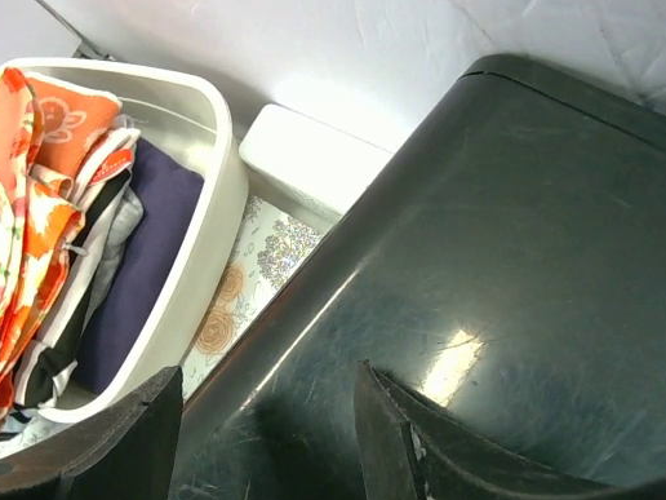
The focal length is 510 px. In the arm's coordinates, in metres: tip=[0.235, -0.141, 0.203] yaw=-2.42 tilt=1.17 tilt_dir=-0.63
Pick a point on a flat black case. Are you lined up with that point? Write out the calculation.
Flat black case: at (529, 257)
Going straight down, the gripper lands at: (288, 384)
Error right in the picture: about 0.073 m
Error up in the picture: about 0.032 m
Picture right, in the arm's axes = (cos(yaw), sin(yaw)) = (cos(-2.42), sin(-2.42)) = (-0.751, -0.661)
Picture up, in the arm's axes = (-sin(yaw), cos(yaw)) = (0.661, -0.751)
Move = error right * picture right + error up * picture up = 0.073 * (-0.751, -0.661) + 0.032 * (0.661, -0.751) = (-0.034, -0.072) m
Goal = tip + move = (0.235, -0.141) + (-0.034, -0.072) = (0.201, -0.213) m
Length of the move = sqrt((-0.034)^2 + (-0.072)^2) = 0.080 m
Lined up (within 0.02 m)? 0.080 >= 0.02, so no
